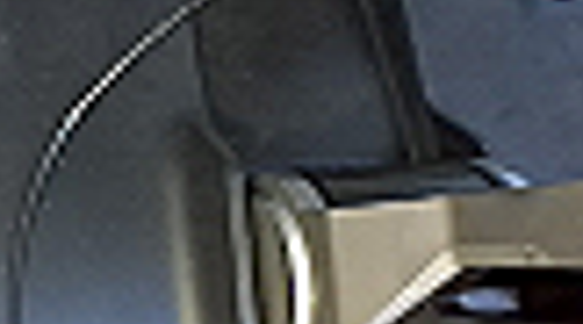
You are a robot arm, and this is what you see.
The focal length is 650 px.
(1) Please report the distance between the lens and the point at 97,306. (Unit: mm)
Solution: Around 383 millimetres.
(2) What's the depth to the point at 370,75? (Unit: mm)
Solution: Around 571 millimetres.
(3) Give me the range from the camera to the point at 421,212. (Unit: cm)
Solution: Around 29.7 centimetres.
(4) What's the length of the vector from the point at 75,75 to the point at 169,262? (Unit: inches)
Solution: Around 5.5 inches.
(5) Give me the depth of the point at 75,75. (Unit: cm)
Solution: Around 42.0 centimetres.
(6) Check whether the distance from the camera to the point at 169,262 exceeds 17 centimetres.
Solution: Yes.
